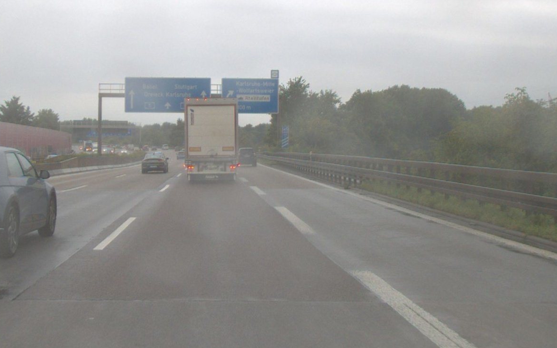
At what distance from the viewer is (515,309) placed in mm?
7862

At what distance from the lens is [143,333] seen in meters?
6.55

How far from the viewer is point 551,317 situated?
24.9 feet

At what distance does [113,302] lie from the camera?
7.84 meters

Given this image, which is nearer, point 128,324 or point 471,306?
point 128,324

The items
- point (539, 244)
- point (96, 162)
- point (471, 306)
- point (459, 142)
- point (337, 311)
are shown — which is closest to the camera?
point (337, 311)

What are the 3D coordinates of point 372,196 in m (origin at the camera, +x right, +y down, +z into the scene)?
(3.10, 0.73, 25.83)

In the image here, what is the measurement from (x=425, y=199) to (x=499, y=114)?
38.5ft

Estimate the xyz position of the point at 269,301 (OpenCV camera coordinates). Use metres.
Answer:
(-0.10, 1.27, 8.02)

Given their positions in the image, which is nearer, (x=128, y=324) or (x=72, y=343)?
(x=72, y=343)

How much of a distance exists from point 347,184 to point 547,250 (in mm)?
19204

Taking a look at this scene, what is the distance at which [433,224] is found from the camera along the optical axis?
55.5ft

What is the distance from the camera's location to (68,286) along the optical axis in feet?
28.3

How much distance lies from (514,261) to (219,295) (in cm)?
513

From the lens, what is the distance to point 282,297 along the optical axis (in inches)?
325

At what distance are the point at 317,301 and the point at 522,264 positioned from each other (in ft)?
14.5

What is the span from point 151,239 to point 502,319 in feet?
24.7

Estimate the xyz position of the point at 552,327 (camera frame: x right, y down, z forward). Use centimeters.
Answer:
(246, 132, 714)

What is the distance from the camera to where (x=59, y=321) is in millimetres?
6883

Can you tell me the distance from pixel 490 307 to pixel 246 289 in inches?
103

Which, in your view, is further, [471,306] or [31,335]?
[471,306]

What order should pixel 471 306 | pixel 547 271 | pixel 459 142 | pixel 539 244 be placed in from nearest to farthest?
pixel 471 306 → pixel 547 271 → pixel 539 244 → pixel 459 142

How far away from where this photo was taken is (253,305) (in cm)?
781
